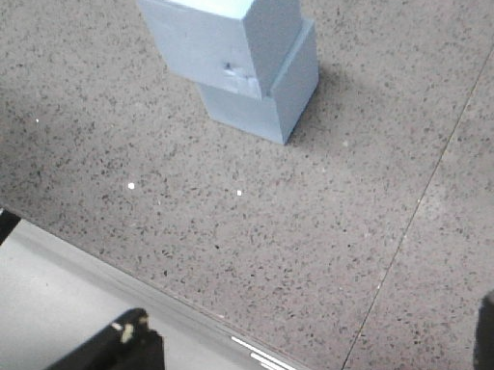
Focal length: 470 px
What's the left-right and up-down distance between where the gripper is pointing and the block at <226, 39>? Report lengths in millimeters.
=> Move 43 millimeters to the left and 67 millimeters up.
Going 90 millimeters along the direction the fingers point: short of the block at <226, 39> still? (Y/N)
=> Y
